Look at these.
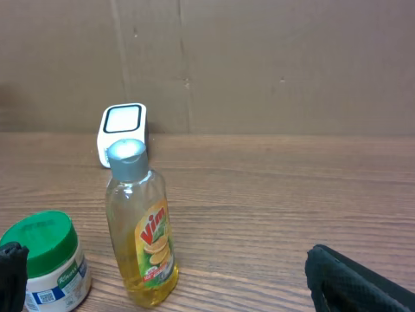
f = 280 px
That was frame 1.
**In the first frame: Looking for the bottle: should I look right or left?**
Left.

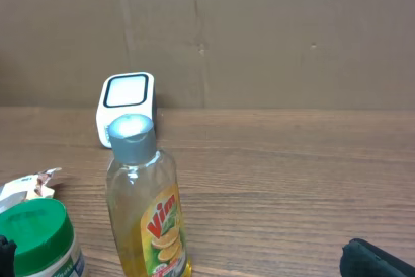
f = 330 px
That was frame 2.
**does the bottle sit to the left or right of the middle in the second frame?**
Left.

